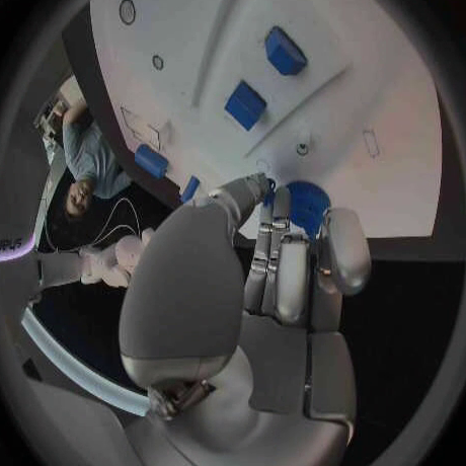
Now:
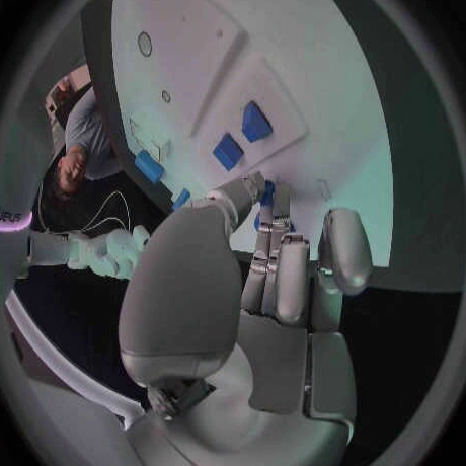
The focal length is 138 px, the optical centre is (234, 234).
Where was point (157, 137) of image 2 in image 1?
[154, 118]
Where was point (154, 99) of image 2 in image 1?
[144, 72]
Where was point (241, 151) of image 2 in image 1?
[263, 102]
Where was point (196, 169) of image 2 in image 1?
[203, 147]
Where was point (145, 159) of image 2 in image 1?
[145, 153]
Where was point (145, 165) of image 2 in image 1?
[146, 160]
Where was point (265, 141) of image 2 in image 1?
[297, 80]
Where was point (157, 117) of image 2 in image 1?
[151, 93]
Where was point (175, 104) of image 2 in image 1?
[170, 68]
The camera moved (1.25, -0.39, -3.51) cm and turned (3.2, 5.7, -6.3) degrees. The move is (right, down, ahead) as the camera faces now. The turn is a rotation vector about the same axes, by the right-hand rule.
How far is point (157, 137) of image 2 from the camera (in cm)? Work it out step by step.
Match in image 1: (154, 118)
Lens distortion: too large to triangulate
Estimated depth ~ 16.8 cm
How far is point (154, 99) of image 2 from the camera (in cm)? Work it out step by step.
Match in image 1: (144, 72)
Lens distortion: too large to triangulate
Estimated depth ~ 11.3 cm
